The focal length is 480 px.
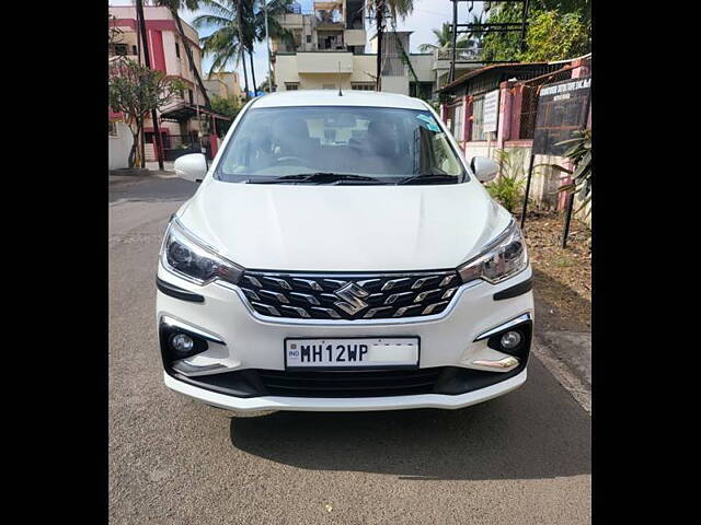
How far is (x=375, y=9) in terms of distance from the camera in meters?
20.7

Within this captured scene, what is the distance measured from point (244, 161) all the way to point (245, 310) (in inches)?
56.5

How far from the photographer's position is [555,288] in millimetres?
4570

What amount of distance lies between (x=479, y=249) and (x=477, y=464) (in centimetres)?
99

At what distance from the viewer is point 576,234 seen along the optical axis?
20.2ft

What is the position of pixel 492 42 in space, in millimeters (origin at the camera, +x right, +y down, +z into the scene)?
(5730, -8916, 19312)

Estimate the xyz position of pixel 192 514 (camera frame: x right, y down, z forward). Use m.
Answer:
(-0.63, 1.01, 1.92)

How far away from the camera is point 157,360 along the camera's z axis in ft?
10.5

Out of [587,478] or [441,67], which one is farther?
[441,67]

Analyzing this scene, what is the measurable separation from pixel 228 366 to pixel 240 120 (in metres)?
2.05

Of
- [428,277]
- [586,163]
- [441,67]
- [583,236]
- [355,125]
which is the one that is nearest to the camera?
[428,277]

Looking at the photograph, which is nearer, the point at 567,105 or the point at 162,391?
the point at 162,391

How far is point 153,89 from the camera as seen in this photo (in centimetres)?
1914

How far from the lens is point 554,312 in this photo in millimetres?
4043

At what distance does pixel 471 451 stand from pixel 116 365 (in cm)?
228

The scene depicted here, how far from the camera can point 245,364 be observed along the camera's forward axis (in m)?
2.03

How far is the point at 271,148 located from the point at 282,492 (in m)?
2.12

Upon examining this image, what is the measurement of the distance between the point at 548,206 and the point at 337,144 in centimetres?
552

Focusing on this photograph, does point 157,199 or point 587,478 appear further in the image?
point 157,199

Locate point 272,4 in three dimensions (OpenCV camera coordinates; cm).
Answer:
(-579, -1907, 3534)

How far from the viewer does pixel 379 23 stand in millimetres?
20781

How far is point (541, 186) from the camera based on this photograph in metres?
7.89

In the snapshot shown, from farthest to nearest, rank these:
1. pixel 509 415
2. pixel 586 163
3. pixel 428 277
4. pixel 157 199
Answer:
pixel 157 199
pixel 586 163
pixel 509 415
pixel 428 277
